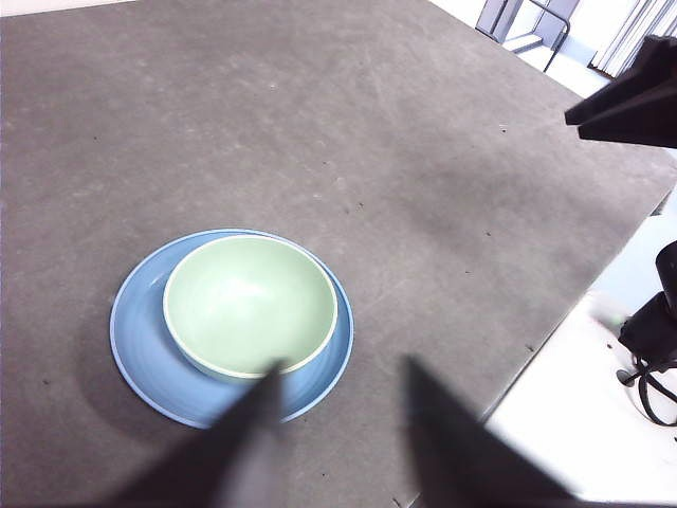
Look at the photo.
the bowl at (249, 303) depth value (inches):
17.5
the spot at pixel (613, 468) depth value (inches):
16.9
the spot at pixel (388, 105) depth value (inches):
29.6
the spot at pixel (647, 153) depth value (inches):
33.5
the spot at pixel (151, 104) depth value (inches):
24.1
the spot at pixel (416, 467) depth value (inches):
3.6
